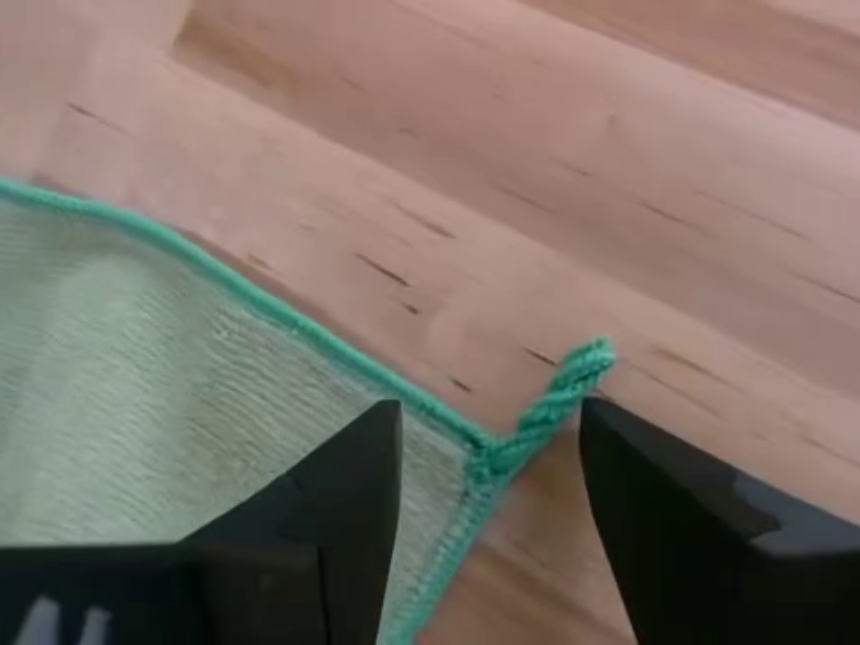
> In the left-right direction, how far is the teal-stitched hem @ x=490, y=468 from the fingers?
Left by 0.1 cm
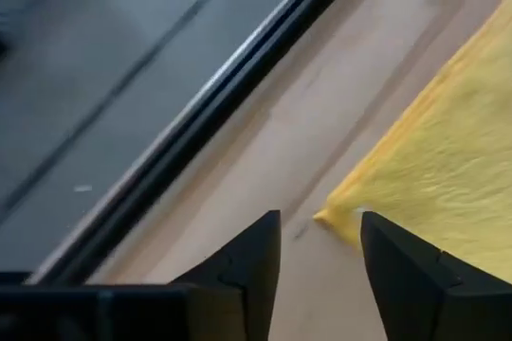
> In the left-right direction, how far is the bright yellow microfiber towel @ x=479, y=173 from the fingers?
Right by 9.8 cm
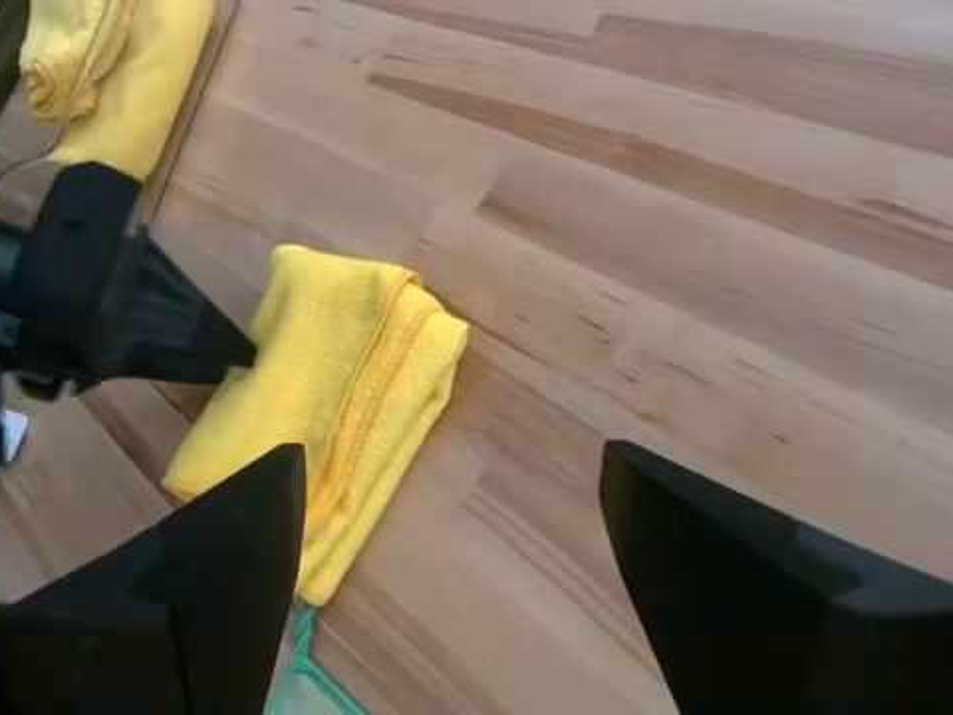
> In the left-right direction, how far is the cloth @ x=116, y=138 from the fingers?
Left by 20.1 cm
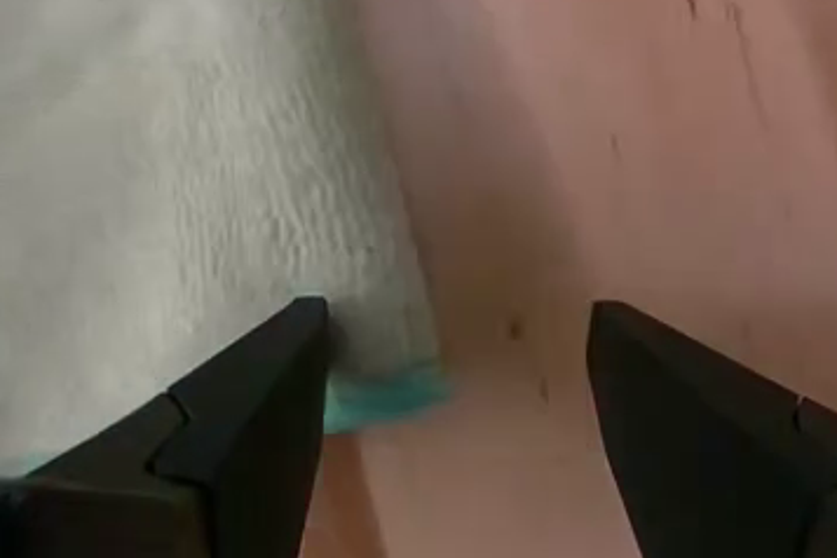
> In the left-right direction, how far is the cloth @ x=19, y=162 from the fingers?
Left by 7.5 cm
